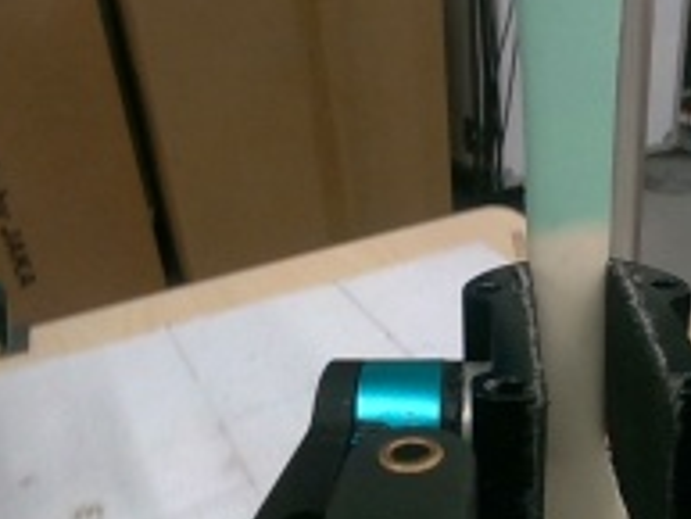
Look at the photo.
1. From the camera's point of view, how much farther is the spot at pixel (91, 30) than the spatula near (574, 144)? Roughly is fine. Reply in plain English.
Behind the spatula near (574, 144), at a greater camera distance, sits the spot at pixel (91, 30), by 1.7 meters.
2. Is the camera more than 0.14 meters away from the spot at pixel (639, 445)? Answer yes or no.
No
3. What is the depth value of the spot at pixel (245, 41)? Roughly is fine. Reply in plain English.
The spot at pixel (245, 41) is at a depth of 1.9 meters.
4. What is the distance between the spatula near (574, 144) and the spot at pixel (245, 41), measured point to point? Roughly is fine. Reply in plain English.
Between the spatula near (574, 144) and the spot at pixel (245, 41), the distance is 1.9 meters.
5. How far is the spot at pixel (145, 202) located from the spot at pixel (409, 177)? Roughly is fine. Reply in plain English.
Taking depth into account, the spot at pixel (145, 202) and the spot at pixel (409, 177) are 0.7 meters apart.
6. Let me check the distance from the spot at pixel (366, 41) to the spot at pixel (639, 445). Roughly is fine. Reply in plain English.
Taking depth into account, the spot at pixel (366, 41) and the spot at pixel (639, 445) are 2.0 meters apart.
7. Where along the depth axis is the spot at pixel (145, 202), counting from the camera? Roughly is fine. Reply in plain English.
From where the picture was taken, the spot at pixel (145, 202) is about 2.0 meters away.
